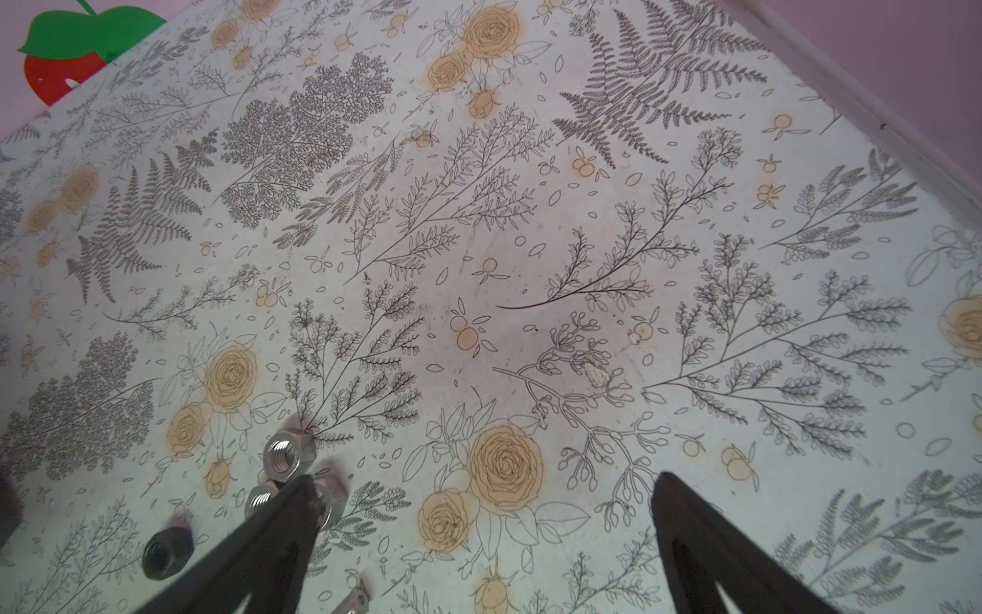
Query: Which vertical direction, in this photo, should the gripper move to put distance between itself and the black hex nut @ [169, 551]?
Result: up
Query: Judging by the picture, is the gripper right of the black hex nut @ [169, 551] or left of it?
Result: right
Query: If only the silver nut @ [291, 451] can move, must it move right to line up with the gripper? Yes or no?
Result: Yes
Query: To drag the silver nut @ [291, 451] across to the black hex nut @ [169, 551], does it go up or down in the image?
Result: down
